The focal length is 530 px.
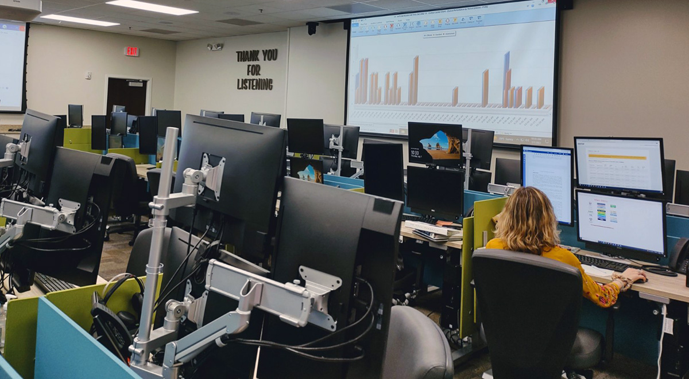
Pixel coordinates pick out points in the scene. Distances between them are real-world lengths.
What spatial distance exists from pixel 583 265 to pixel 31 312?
248 cm

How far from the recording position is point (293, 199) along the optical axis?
1.17m

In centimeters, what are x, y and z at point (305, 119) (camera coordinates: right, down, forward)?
(-33, -58, 443)

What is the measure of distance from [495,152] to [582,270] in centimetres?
422

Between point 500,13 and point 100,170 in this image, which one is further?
point 500,13

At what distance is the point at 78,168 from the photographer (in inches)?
72.6

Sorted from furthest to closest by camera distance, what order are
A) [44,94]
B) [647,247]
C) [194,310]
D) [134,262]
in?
1. [44,94]
2. [647,247]
3. [134,262]
4. [194,310]

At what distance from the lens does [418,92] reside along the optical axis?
276 inches

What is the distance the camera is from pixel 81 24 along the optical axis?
32.2 feet

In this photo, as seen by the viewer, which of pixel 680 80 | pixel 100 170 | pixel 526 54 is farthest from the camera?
pixel 526 54

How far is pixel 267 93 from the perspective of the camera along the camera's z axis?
31.3 feet

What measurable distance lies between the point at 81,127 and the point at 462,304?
6772 millimetres

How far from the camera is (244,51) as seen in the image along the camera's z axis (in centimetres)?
998

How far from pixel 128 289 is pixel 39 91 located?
9.97 metres

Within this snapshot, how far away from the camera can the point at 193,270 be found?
4.20ft

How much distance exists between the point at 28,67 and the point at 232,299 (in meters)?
10.5

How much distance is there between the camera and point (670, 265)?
2.72 metres

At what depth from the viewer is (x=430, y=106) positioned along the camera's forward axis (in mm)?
6898

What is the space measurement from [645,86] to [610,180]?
2809 millimetres

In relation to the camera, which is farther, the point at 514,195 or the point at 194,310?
the point at 514,195

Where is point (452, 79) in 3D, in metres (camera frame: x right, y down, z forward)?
(1.34, -1.36, 6.62)

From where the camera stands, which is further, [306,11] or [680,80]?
[306,11]

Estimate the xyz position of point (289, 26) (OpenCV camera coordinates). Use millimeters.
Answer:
(-887, -2647, 8617)
